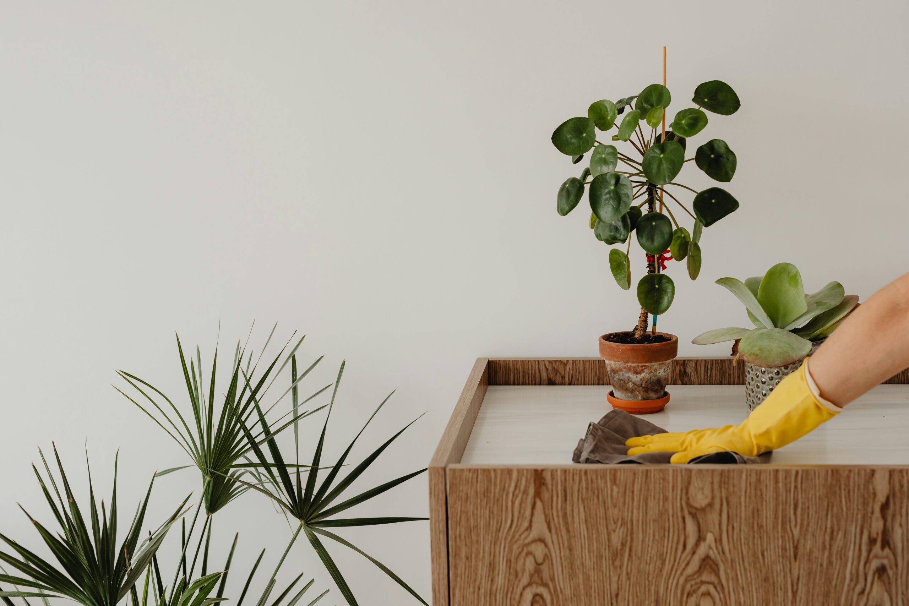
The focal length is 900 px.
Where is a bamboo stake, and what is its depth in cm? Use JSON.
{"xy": [661, 191], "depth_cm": 121.2}
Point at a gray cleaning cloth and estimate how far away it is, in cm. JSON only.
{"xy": [635, 426], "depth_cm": 113.5}
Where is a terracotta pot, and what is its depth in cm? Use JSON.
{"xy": [639, 372], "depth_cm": 120.5}
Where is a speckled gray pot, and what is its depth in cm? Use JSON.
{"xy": [767, 379], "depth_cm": 115.3}
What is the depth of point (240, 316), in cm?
143.4
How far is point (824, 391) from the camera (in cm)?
99.3
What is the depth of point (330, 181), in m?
1.39
